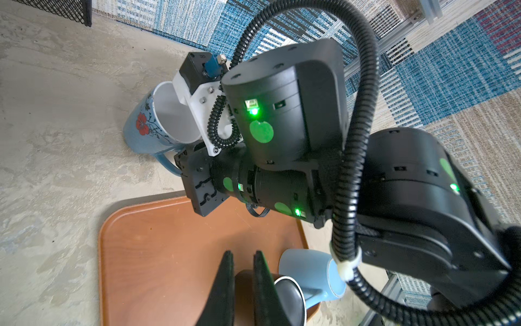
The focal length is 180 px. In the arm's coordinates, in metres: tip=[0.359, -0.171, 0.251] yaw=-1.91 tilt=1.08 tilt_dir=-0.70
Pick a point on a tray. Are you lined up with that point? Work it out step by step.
Tray: pixel (158, 254)
Where the gripper would land if lowered vertically: (158, 264)
Error right in the picture ≈ -0.003 m
Error up in the picture ≈ 0.012 m
Picture right, in the arm's axes = (cos(yaw), sin(yaw)) = (cos(-1.91), sin(-1.91)) = (-0.333, -0.943)
Picture up, in the arm's axes = (-sin(yaw), cos(yaw)) = (0.943, -0.333)
Move = error right × picture right + error up × picture up = -0.003 × (-0.333, -0.943) + 0.012 × (0.943, -0.333) = (0.012, -0.001) m
Goal = tip + move = (0.359, -0.171) + (0.012, -0.001) = (0.371, -0.172) m
Distance to move = √(0.012² + (-0.001)²) = 0.012 m
Lined up (within 0.02 m)? 0.012 < 0.02, so yes
